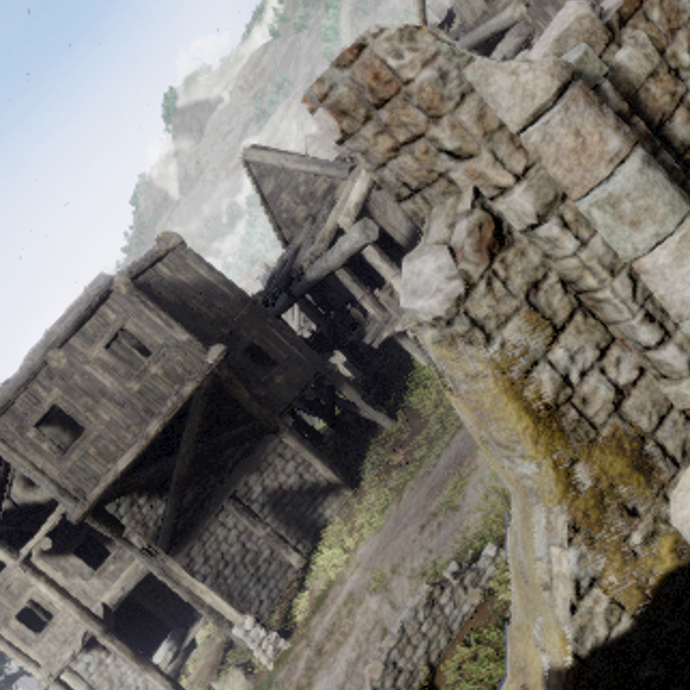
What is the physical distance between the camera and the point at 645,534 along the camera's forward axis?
5910mm

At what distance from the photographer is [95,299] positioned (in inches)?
613

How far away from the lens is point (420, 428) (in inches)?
729

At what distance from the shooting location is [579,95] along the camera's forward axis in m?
5.34

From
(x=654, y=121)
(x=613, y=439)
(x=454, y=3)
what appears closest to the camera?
(x=613, y=439)

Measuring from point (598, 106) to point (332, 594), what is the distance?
1256 centimetres

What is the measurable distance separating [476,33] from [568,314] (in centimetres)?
1608

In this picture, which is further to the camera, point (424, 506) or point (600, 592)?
point (424, 506)

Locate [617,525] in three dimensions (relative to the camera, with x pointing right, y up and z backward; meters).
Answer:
(2.28, -1.55, -5.81)

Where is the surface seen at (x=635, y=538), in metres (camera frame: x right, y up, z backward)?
(2.45, -1.67, -5.87)

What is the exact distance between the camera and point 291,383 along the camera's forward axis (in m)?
19.2

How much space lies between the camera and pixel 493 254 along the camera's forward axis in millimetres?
5633

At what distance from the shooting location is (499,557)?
11.4m

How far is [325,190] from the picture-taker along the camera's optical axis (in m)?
21.7

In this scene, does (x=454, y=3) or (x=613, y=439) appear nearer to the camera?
(x=613, y=439)

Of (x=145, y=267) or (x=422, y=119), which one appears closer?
(x=422, y=119)

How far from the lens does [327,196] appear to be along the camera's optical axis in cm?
2195

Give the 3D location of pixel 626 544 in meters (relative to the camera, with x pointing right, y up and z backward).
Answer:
(2.35, -1.70, -5.77)

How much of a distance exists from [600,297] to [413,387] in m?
13.9

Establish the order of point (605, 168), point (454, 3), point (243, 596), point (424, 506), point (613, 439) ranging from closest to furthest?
point (605, 168)
point (613, 439)
point (424, 506)
point (243, 596)
point (454, 3)

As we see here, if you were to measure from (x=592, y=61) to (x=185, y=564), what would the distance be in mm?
15388

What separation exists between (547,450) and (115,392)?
1206 cm

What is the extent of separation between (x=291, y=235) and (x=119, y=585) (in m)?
14.2
